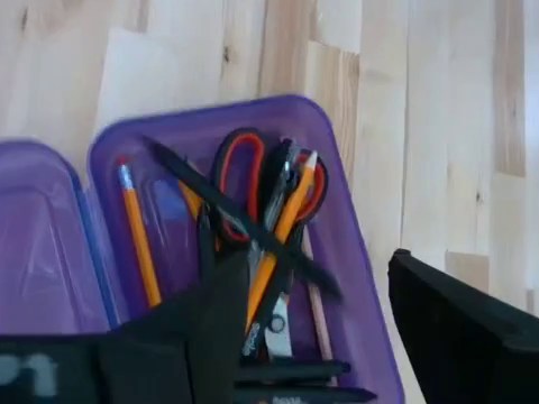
How far left/right must the TCP travel to sit in line with the lid seen at 10,267, in centimetres?
16 cm left.
How far is it, along the gripper's heading, from the fingertips to the lid seen at 10,267, in centimetres?
7 cm.
